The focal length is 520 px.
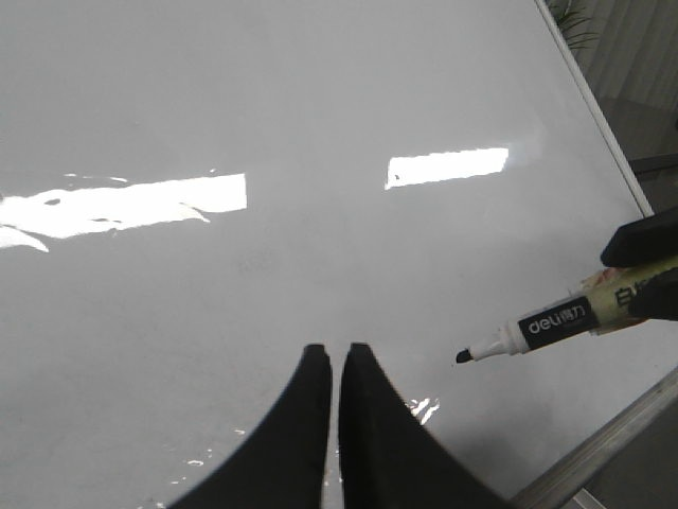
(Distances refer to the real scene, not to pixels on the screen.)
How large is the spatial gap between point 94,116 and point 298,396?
0.237 meters

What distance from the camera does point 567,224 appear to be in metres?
0.436

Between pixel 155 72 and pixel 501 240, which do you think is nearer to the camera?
pixel 155 72

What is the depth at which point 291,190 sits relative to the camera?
1.037 ft

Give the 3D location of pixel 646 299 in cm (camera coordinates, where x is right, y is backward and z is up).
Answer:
(11.6, -19.9, -2.5)

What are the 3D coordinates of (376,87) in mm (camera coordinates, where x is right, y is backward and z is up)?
(27, -379, 106)

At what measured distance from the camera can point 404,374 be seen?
31.0cm

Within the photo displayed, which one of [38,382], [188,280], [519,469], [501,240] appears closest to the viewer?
[38,382]

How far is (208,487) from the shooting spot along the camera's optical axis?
64 mm

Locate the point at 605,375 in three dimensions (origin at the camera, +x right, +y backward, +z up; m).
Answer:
(0.200, -0.396, -0.107)

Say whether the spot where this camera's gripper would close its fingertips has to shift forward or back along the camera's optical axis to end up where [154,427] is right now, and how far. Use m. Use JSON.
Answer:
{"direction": "forward", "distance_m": 0.122}

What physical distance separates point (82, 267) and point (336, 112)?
7.35 inches

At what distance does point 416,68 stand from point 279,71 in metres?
0.123

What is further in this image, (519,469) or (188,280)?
(519,469)

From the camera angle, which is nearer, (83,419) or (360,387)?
(360,387)

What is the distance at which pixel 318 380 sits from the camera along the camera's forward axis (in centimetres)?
9.4

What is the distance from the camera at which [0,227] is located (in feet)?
0.771

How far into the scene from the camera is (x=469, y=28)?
1.523 ft

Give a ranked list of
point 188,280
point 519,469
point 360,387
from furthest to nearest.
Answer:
1. point 519,469
2. point 188,280
3. point 360,387

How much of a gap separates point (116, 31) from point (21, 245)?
13.2cm

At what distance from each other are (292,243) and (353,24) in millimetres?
185

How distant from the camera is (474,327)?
1.141ft

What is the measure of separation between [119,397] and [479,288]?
0.235m

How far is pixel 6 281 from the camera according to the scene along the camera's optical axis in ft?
0.757

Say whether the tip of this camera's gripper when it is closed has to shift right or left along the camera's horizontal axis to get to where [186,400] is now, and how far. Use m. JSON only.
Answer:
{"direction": "left", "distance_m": 0.072}

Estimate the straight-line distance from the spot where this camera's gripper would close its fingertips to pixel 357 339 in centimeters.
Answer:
19.0

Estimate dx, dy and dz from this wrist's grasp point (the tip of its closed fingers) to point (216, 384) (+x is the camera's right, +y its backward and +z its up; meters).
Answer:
(-0.060, -0.141, -0.041)
